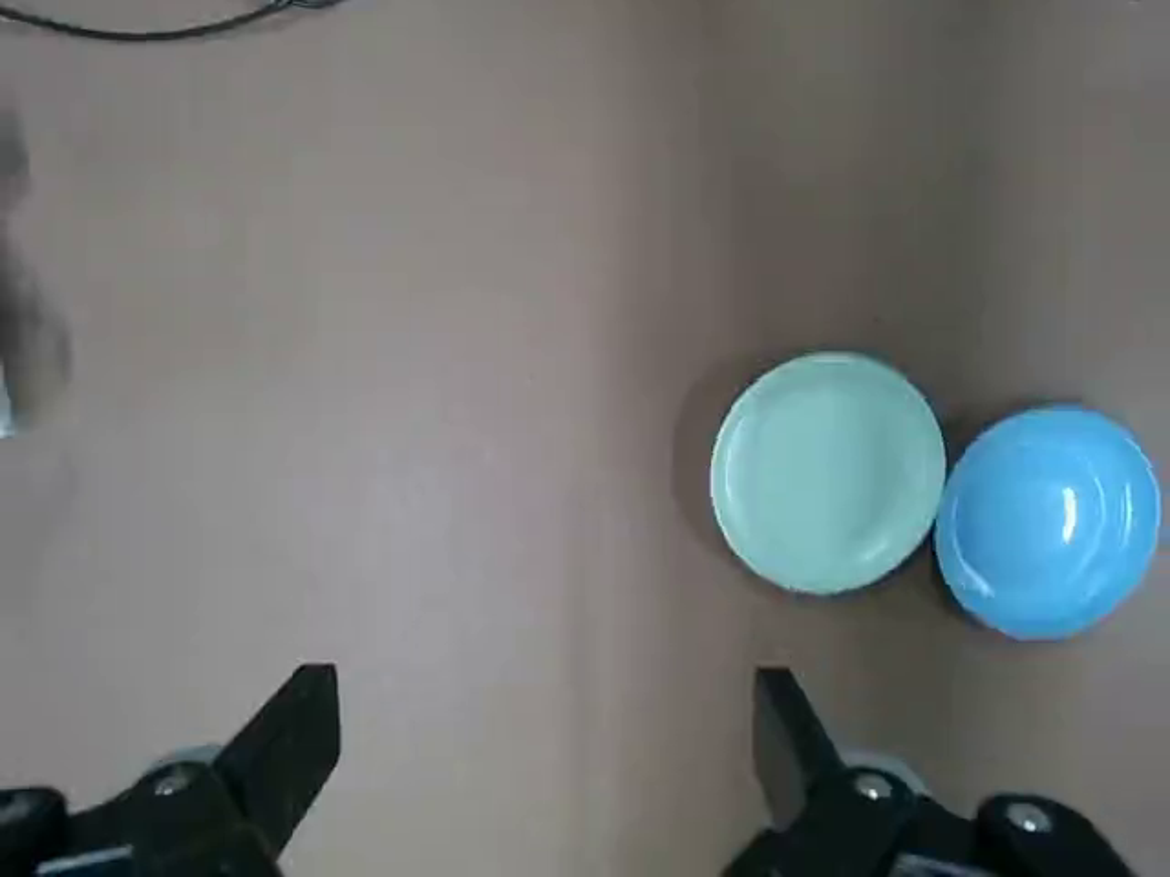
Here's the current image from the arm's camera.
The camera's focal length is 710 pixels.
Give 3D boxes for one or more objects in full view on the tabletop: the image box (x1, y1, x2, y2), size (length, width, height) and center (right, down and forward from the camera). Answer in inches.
1. mint green plate: [711, 353, 945, 596], [7.6, 7.6, 0.8], [7.9, 1.2, 23.4] in

